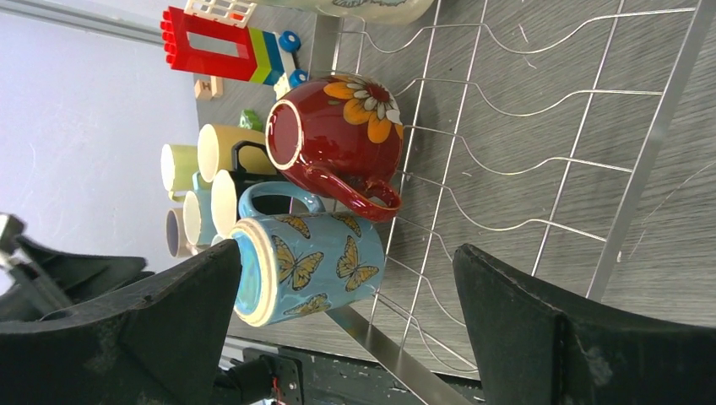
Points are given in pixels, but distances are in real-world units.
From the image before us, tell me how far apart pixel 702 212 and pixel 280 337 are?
537 mm

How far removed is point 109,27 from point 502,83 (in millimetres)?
906

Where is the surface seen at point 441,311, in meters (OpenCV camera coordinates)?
(0.082, 0.098, 0.341)

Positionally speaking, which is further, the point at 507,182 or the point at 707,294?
the point at 507,182

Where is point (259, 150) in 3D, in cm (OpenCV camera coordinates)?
(-12.0, -7.2, 46.7)

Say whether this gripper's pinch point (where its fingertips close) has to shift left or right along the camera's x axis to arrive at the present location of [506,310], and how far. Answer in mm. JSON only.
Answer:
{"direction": "right", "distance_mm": 45}

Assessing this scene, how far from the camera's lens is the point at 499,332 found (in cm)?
10.4

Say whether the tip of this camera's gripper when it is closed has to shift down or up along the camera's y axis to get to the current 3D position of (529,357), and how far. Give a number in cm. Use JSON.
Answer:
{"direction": "down", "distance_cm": 1.8}

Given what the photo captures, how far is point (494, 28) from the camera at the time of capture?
288 mm

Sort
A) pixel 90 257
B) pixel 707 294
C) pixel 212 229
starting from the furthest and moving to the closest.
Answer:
pixel 212 229
pixel 90 257
pixel 707 294

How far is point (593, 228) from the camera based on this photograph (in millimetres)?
242

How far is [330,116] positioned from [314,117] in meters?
0.012

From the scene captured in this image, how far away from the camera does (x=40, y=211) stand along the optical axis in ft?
2.270

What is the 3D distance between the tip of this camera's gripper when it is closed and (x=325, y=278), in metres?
0.136

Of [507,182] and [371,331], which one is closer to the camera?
[507,182]

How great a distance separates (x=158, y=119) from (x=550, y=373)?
3.177ft

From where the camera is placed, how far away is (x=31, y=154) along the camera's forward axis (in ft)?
2.299

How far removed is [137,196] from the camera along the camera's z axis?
803 millimetres

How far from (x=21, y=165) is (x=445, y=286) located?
0.814m

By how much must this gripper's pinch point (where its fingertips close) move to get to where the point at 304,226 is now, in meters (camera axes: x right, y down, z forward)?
(-0.036, -0.003, 0.137)

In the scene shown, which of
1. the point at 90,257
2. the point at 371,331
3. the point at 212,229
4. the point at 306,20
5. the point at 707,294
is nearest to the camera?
the point at 707,294

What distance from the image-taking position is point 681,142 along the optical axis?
206 mm

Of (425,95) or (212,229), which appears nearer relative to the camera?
(425,95)

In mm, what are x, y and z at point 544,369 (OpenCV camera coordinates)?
(42, 36, 80)

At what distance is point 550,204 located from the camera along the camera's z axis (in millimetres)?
263

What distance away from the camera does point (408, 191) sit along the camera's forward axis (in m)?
0.366

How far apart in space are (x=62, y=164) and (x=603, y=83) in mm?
897
